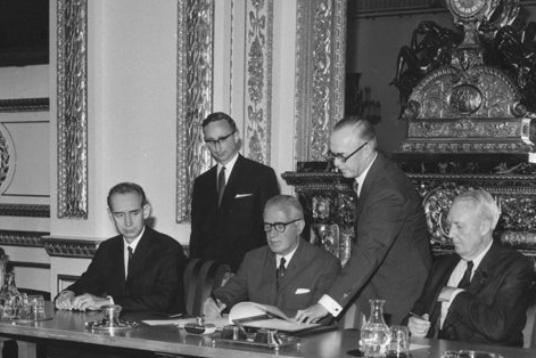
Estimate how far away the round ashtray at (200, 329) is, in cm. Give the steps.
Endpoints: (184, 328), (216, 330)
Actual span ≈ 11.6 cm
Apparent span = sqrt((216 - 184)^2 + (330 - 328)^2) = 32 px
Focal length ≈ 970 px
Distance = focal length * actual span / apparent span = 970 * 11.6 / 32 = 351.6 cm
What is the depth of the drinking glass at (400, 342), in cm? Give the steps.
Endpoints: (400, 325), (399, 357)
Actual span ≈ 10.2 cm
Apparent span = sqrt((400 - 399)^2 + (357 - 325)^2) = 32 px
Distance = focal length * actual span / apparent span = 970 * 10.2 / 32 = 309.2 cm
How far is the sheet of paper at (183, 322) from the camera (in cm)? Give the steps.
Endpoints: (142, 322), (228, 317)
Actual span ≈ 33.1 cm
Apparent span = sqrt((228 - 142)^2 + (322 - 317)^2) = 86 px
Distance = focal length * actual span / apparent span = 970 * 33.1 / 86 = 373.3 cm
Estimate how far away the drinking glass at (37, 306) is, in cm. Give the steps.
Endpoints: (37, 295), (38, 321)
Actual span ≈ 10.2 cm
Apparent span = sqrt((38 - 37)^2 + (321 - 295)^2) = 26 px
Distance = focal length * actual span / apparent span = 970 * 10.2 / 26 = 380.5 cm
